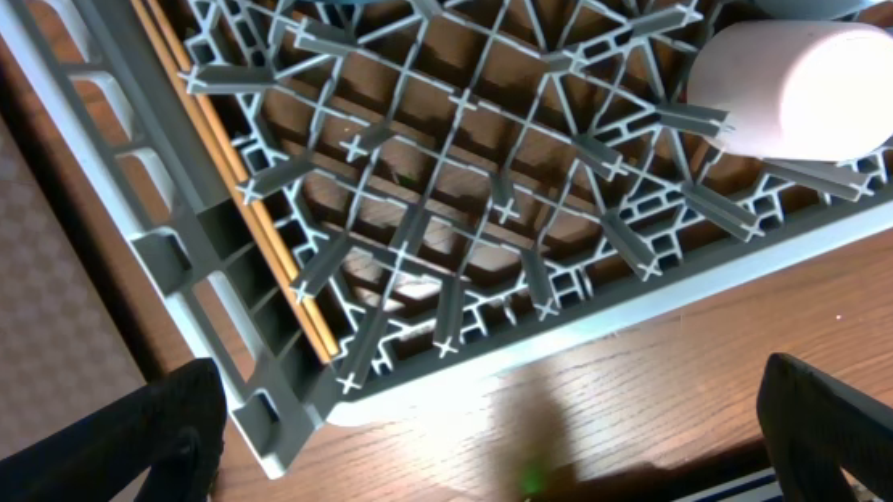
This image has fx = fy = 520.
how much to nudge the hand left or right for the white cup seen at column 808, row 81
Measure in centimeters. right 13.0 centimetres
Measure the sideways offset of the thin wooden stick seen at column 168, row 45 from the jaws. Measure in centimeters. left 18.3 centimetres
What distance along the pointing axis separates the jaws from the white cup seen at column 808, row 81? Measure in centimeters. 14.7 centimetres
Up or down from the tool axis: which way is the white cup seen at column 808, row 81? up
